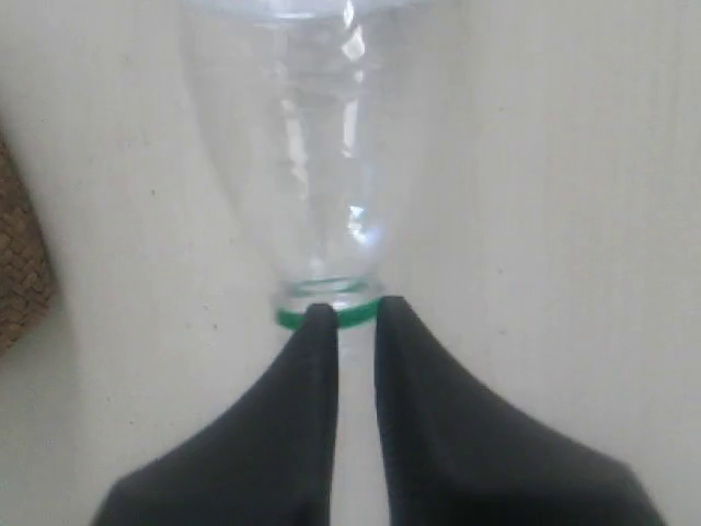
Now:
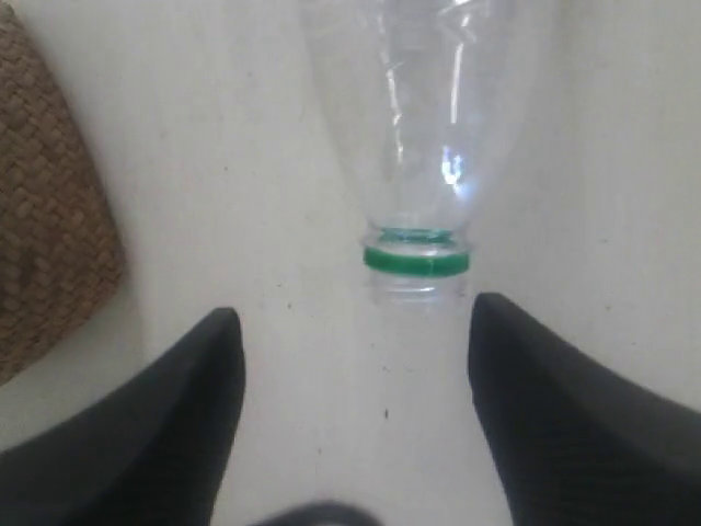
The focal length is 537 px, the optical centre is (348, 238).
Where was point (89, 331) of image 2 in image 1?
[24, 349]
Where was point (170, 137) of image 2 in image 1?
[97, 159]
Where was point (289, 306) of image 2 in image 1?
[219, 329]
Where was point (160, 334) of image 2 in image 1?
[94, 354]
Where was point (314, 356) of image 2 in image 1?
[244, 379]
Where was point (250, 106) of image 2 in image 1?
[174, 132]
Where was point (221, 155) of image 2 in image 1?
[148, 179]
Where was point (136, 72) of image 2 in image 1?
[60, 92]
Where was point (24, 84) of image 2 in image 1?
out of view
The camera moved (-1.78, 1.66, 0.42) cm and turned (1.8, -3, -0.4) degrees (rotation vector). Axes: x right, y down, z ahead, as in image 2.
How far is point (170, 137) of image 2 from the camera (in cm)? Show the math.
In image 1: (97, 159)
Lens distortion: small
Without the rotation = (97, 159) rotated by (-1.8, 3, 0.4) degrees = (132, 176)
Disparity in y = 176 - 137 = 39 px
Pixels from centre = 176 - 238 = -62 px
Depth = (focal length * move down - pixels from centre * move ahead) / disparity = (537 * 1.66 - (-62) * 0.42) / 39 = (891.42 - (-26.04)) / 39 = 917.46 / 39 = 23.5 cm
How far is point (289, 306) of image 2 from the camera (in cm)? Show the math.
In image 1: (219, 329)
Lens distortion: small
Without the rotation = (219, 329) rotated by (-1.8, 3, 0.4) degrees = (247, 345)
Disparity in x = 247 - 289 = -42 px
Pixels from centre = 247 - 348 = -101 px
Depth = (focal length * move right - pixels from centre * move ahead) / disparity = (537 * (-1.78) - (-101) * 0.42) / (-42) = (-955.86 - (-42.42)) / (-42) = -913.44 / (-42) = 21.7 cm
